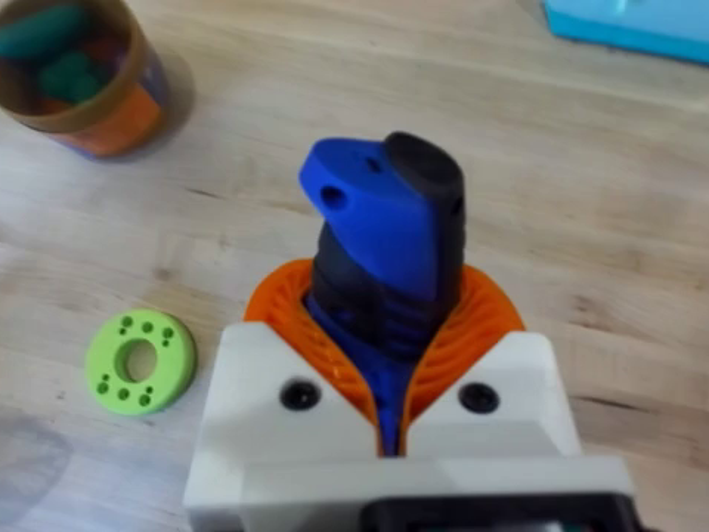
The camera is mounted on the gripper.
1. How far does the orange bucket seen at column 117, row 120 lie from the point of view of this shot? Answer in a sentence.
The distance from the camera to the orange bucket seen at column 117, row 120 comes out to 487 millimetres.
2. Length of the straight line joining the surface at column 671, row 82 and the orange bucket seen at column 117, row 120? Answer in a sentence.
Measured point to point, the surface at column 671, row 82 and the orange bucket seen at column 117, row 120 are 529 millimetres apart.
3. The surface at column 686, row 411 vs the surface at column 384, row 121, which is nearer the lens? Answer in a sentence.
Of the two, the surface at column 686, row 411 and the surface at column 384, row 121, the one nearest the camera is the surface at column 686, row 411.
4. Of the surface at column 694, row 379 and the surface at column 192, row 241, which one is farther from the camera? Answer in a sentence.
Between the surface at column 192, row 241 and the surface at column 694, row 379, the one lying at greater depth is the surface at column 192, row 241.
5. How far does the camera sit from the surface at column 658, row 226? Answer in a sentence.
The camera is separated from the surface at column 658, row 226 by 481 millimetres.
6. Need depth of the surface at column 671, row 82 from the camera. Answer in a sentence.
As far as I can tell, the surface at column 671, row 82 is 522 millimetres from the camera.
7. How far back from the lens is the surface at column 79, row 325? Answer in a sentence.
Relative to the camera, the surface at column 79, row 325 sits at a depth of 509 millimetres.
